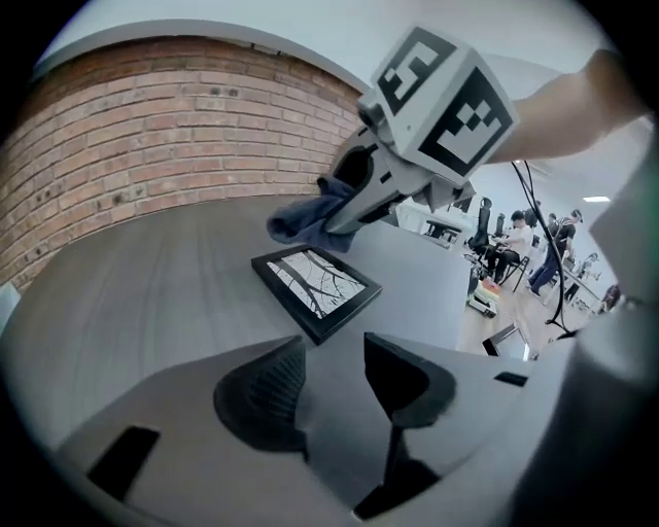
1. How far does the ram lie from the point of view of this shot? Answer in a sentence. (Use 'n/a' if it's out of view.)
n/a
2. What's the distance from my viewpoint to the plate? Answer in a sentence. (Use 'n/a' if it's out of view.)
n/a
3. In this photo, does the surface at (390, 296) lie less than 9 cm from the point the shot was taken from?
No
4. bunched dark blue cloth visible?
Yes
